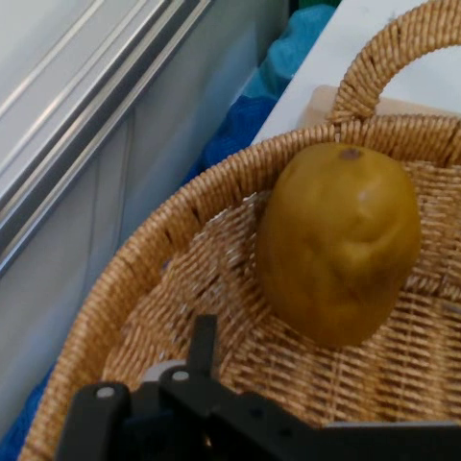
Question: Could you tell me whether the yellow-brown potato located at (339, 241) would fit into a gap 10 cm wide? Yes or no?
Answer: Yes.

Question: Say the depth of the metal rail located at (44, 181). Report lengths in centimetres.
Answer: Estimated at 39.1 cm.

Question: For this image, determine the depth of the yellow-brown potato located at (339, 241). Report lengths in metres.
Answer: Approximately 0.210 m.

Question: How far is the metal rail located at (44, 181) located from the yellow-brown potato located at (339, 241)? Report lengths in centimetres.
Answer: approx 24.8 cm

